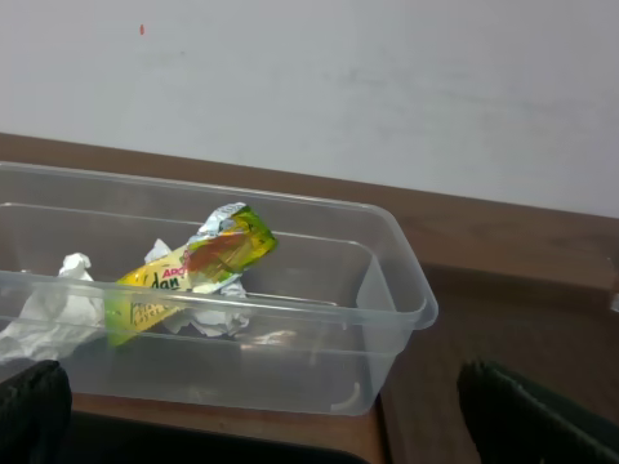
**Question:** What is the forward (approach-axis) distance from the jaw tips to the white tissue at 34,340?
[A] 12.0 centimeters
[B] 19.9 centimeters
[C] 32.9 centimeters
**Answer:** [A] 12.0 centimeters

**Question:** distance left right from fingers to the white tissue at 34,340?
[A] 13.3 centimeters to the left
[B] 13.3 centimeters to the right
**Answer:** [A] 13.3 centimeters to the left

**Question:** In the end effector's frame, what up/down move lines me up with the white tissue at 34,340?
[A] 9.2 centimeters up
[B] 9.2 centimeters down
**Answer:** [B] 9.2 centimeters down

